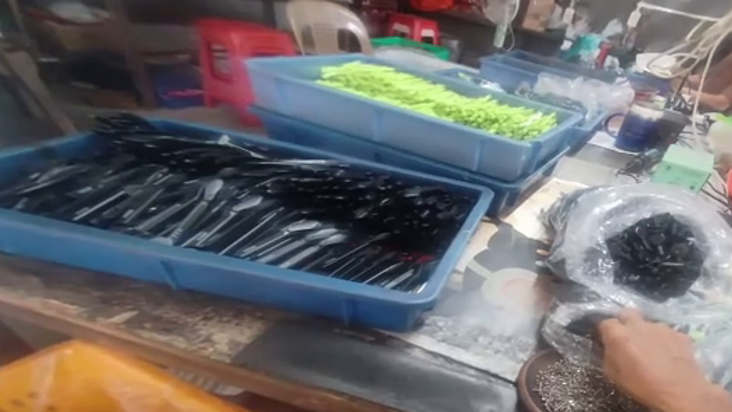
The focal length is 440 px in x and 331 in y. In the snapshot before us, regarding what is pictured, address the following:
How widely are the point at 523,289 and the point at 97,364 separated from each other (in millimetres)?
473

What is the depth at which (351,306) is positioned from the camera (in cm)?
38.6

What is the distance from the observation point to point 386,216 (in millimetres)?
508

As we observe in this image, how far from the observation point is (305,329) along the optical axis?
0.397m

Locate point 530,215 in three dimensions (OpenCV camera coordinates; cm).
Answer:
(24.1, 1.2, 64.0)

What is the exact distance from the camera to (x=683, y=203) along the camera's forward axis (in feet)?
1.282

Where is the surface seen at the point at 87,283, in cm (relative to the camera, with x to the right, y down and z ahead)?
(-22.6, 9.6, 46.7)

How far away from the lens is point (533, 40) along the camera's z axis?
13.641 feet

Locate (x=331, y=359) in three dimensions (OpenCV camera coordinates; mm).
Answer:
(-29, 159, 348)

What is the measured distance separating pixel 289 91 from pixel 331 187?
0.824ft

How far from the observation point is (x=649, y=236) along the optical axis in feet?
1.524

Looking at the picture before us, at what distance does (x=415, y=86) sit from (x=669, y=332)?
0.662 meters

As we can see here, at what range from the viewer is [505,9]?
11.541ft

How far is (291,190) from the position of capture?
1.743 ft

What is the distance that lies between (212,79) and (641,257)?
2543mm

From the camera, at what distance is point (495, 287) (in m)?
0.466
